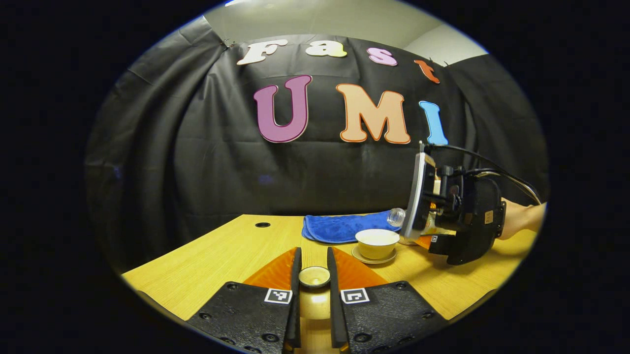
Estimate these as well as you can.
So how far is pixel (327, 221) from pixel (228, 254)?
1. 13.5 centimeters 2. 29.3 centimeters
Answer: 2
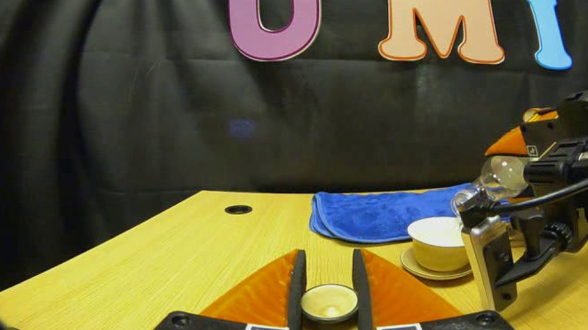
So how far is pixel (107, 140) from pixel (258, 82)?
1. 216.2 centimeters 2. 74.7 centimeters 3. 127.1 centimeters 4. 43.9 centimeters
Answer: 4
